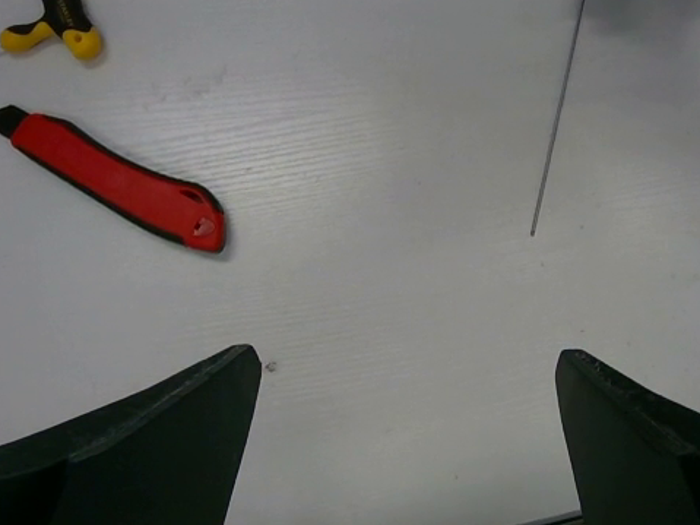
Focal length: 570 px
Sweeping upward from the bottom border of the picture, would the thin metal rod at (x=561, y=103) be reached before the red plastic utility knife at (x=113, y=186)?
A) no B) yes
A
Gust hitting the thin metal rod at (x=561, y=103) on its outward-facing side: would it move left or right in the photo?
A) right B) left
B
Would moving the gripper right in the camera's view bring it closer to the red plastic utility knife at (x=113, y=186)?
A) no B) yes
A
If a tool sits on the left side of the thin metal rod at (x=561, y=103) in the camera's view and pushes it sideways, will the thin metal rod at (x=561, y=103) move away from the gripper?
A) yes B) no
A
